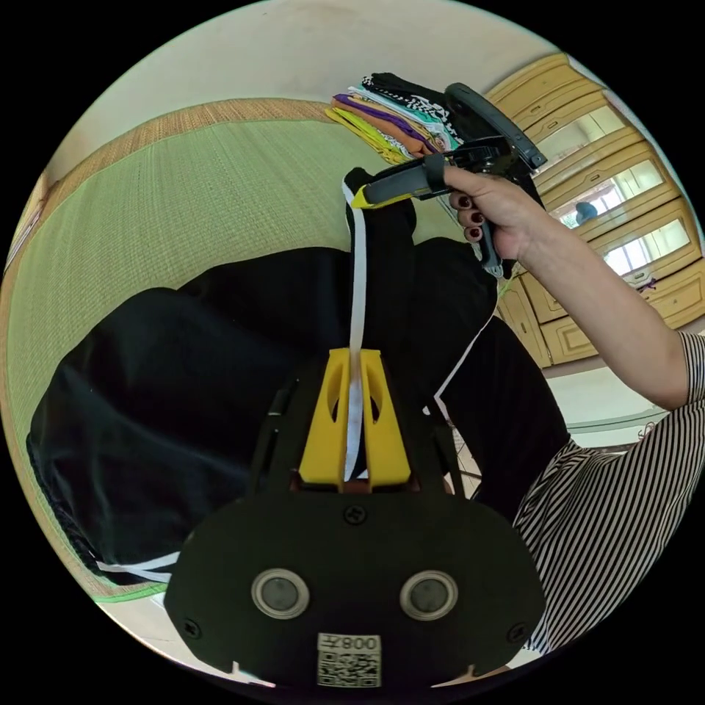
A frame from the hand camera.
1. Give me the depth of the spot at pixel (x=211, y=463). Answer in m.
0.160 metres
2. Seen from the camera, which is farther off, the spot at pixel (x=334, y=255) or the spot at pixel (x=466, y=413)?
the spot at pixel (x=466, y=413)
3. So how far away from us is the spot at pixel (x=256, y=255) in this picture? Answer in m.
0.243 metres
4. Find the depth of the spot at pixel (x=428, y=482). Answer in m.
0.059 metres
5. From where this photo was taken, how far away is the spot at pixel (x=235, y=243)? Answer in m.
0.232 metres
6. Depth estimate for the spot at pixel (x=518, y=352), please. Answer in m.
0.370 metres
7. What distance separates the spot at pixel (x=334, y=255) from the spot at pixel (x=466, y=413)? Answer in m.
0.401 metres
